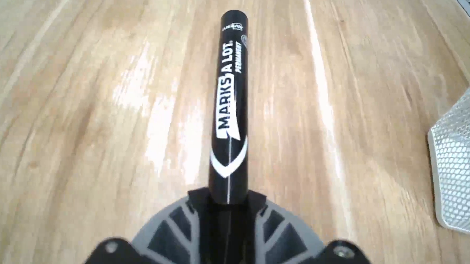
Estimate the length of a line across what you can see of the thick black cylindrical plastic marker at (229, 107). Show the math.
Physical span ≈ 1.7 cm
Opposite edges: (214, 107), (247, 107)
Span in the image = 247 − 214 = 33 px
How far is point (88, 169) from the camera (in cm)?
11.8
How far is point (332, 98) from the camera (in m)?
0.165
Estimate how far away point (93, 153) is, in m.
0.123
